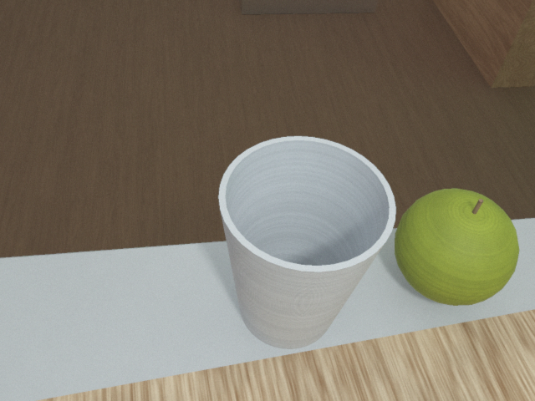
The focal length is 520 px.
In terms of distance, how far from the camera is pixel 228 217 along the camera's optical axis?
229 millimetres

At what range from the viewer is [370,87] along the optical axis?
184.1 cm

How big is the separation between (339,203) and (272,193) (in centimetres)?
3.7

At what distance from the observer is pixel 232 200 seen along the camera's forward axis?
0.256 metres

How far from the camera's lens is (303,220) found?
0.988ft

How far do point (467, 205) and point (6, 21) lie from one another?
2093 millimetres

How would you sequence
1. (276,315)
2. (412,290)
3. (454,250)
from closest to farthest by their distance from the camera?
(276,315), (454,250), (412,290)

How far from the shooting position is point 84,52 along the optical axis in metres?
1.860

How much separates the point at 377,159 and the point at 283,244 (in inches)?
52.84

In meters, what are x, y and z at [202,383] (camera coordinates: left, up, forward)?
(0.035, -0.098, 0.281)

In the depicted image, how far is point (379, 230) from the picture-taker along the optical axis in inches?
9.62

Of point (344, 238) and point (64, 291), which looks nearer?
point (344, 238)

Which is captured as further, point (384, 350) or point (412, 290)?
point (412, 290)

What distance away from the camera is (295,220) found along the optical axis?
302 mm

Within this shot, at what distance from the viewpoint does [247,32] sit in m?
2.015

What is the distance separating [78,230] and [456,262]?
4.041ft

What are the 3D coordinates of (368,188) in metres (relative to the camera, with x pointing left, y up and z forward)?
(-0.050, 0.006, 0.260)
